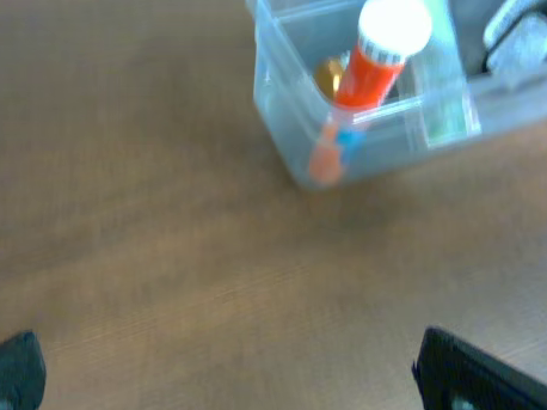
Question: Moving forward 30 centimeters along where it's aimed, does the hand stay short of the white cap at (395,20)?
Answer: nope

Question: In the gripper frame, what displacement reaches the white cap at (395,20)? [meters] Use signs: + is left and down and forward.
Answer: -0.079, -0.074, 0.137

